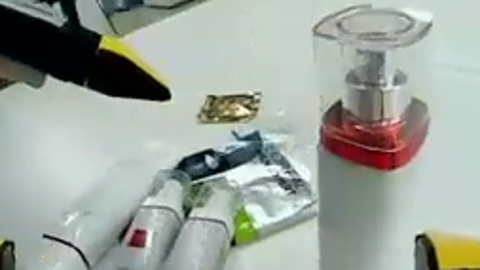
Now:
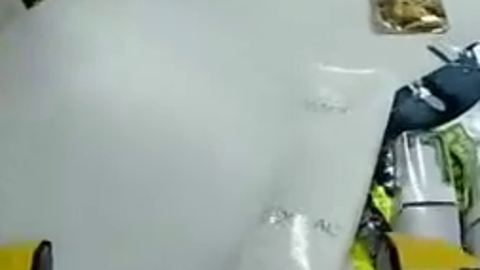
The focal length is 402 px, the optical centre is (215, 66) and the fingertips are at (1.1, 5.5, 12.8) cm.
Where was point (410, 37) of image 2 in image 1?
[223, 124]
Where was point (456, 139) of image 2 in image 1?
[211, 183]
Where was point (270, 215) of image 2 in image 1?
[70, 215]
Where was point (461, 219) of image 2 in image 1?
[178, 220]
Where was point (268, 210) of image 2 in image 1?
[69, 213]
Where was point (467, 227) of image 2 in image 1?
[182, 224]
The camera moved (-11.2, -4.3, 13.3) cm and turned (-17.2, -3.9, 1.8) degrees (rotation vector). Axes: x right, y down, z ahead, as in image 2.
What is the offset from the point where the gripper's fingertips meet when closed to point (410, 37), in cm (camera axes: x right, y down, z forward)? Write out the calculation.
Match in image 1: (223, 124)
Lens distortion: too large to triangulate
Depth by eye ≈ 27.7 cm
Right of the camera ≈ 14.7 cm
Down from the camera ≈ -2.2 cm
From the fingertips = (right, down, depth) - fingertips = (14.7, -2.2, 27.7) - (1.1, 5.5, 12.8) = (13.6, -7.7, 14.9) cm
Would the fingertips close on that exact spot? no
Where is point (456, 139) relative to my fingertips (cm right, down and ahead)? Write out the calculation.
Match in image 1: (211, 183)
Lens distortion: too large to triangulate
Depth by eye ≈ 19.6 cm
Right of the camera ≈ 13.7 cm
Down from the camera ≈ 4.2 cm
From the fingertips = (right, down, depth) - fingertips = (13.7, 4.2, 19.6) - (1.1, 5.5, 12.8) = (12.6, -1.3, 6.8) cm
Would the fingertips close on that exact spot? no
